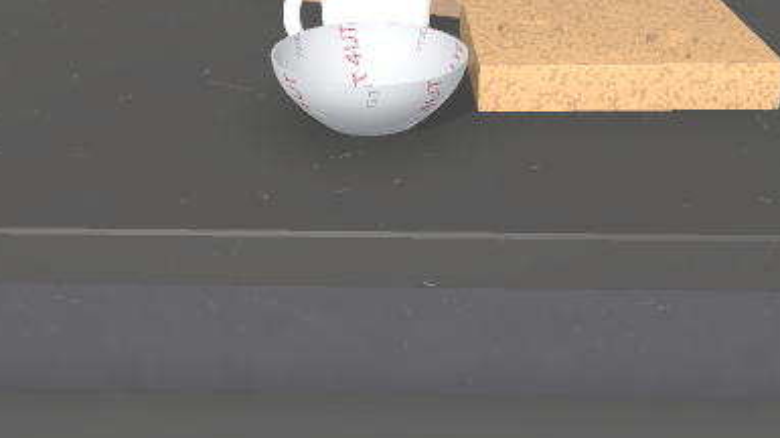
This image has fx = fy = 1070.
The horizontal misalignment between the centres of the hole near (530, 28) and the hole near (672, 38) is 9cm.
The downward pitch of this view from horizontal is 28 degrees.
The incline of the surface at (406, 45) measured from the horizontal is 65 degrees.
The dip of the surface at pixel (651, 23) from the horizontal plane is 3 degrees.
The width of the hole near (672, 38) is 3cm.
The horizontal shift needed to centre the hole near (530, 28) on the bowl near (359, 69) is 12cm.
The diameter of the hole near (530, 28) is 4cm.
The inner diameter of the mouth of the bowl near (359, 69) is 11cm.
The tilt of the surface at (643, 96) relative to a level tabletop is 90 degrees.
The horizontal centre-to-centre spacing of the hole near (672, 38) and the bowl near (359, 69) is 19cm.
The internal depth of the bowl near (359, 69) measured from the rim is 4cm.
